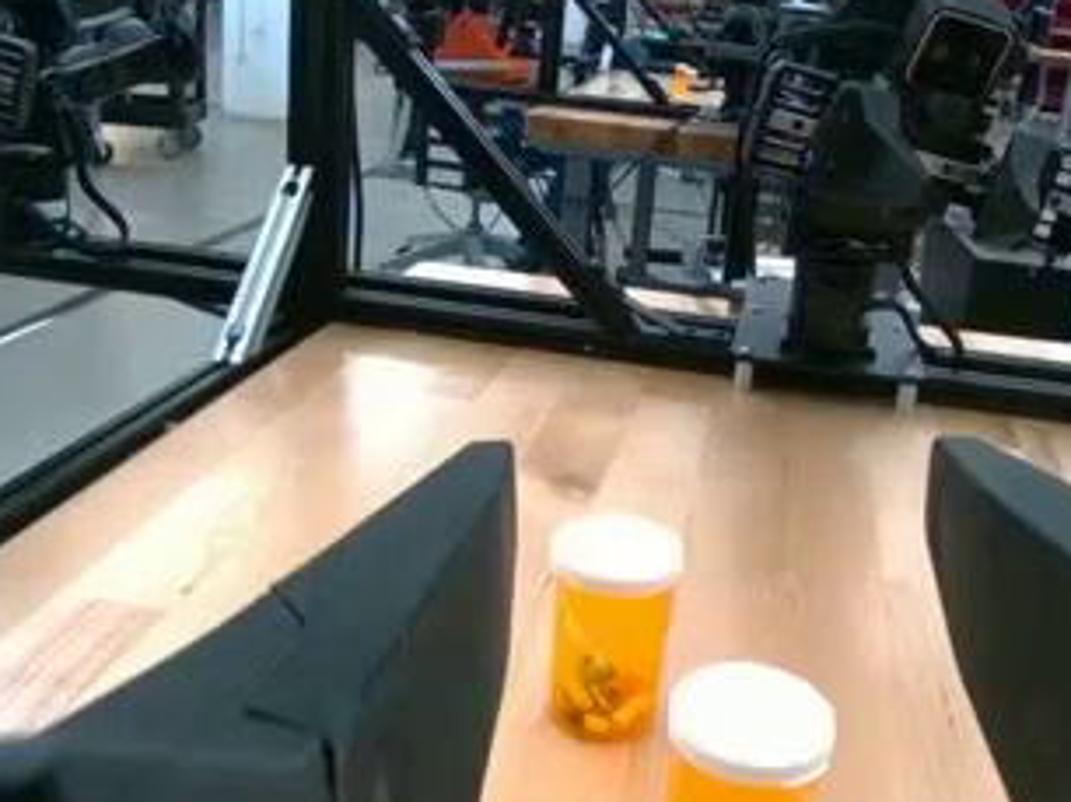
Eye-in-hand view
1. Before I pick it up, is the white cap at (754,719) wider than 9 centimetres?
no
